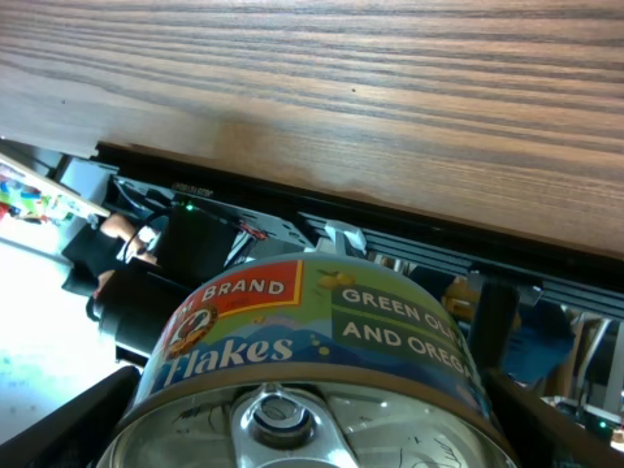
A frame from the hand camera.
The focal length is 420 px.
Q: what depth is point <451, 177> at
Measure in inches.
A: 9 in.
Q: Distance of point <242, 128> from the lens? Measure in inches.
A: 10 in.
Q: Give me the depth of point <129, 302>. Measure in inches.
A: 12 in.
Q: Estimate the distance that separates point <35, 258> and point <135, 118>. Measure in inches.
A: 131 in.
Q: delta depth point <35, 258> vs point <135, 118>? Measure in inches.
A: 108 in.
